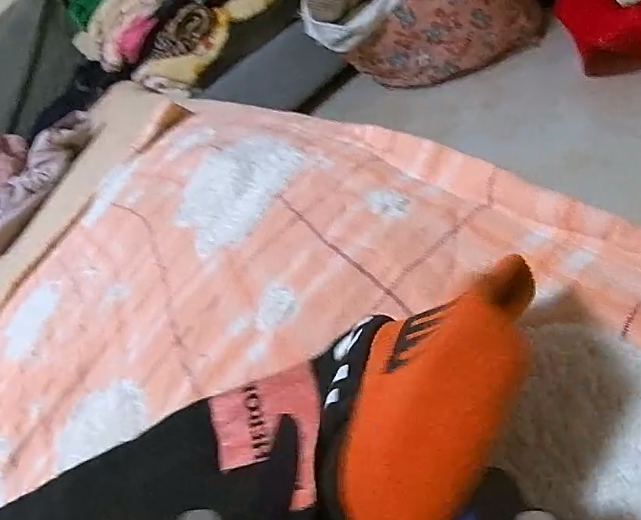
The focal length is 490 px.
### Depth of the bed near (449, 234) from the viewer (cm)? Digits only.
16.0

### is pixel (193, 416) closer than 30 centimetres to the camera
Yes

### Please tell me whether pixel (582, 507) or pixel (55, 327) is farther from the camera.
pixel (55, 327)

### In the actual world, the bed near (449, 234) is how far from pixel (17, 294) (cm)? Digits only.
52.5

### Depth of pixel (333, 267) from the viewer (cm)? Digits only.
18.0

